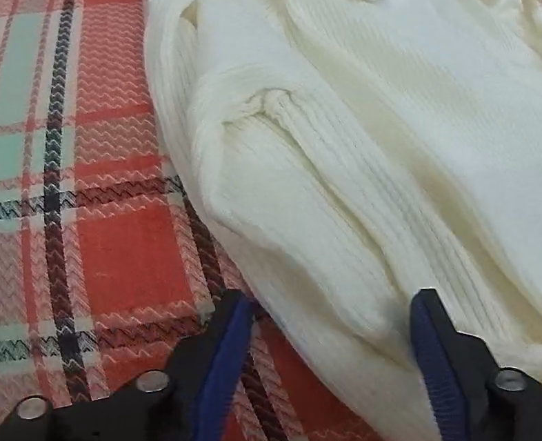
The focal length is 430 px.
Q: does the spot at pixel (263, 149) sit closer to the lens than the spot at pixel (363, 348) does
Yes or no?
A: No
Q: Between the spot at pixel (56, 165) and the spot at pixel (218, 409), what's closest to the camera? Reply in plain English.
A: The spot at pixel (218, 409) is the nearer one.
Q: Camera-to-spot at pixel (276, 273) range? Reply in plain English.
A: 0.119 m from the camera.
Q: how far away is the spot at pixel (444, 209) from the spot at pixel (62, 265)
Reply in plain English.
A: Just about 0.125 m.
